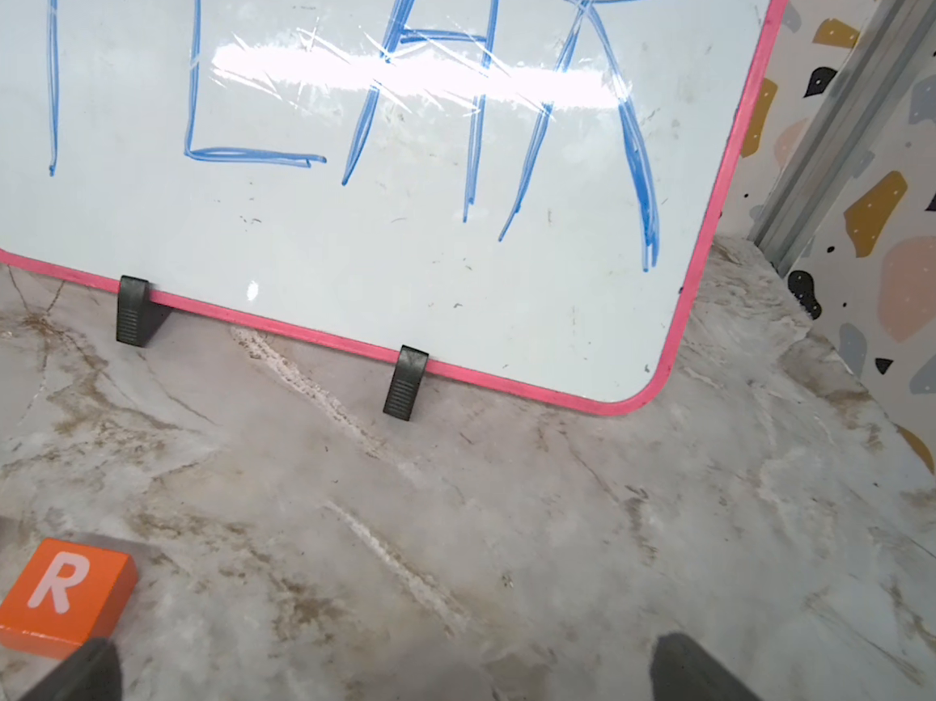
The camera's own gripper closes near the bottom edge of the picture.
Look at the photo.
The lateral shift required before the jaws line up with the whiteboard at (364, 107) is 0.013 m left.
Seen from the wrist camera, the whiteboard sits off the gripper axis vertically, at 0.072 m up.
Projected onto the approach axis, the distance from the fingertips to the whiteboard comes to 0.198 m.
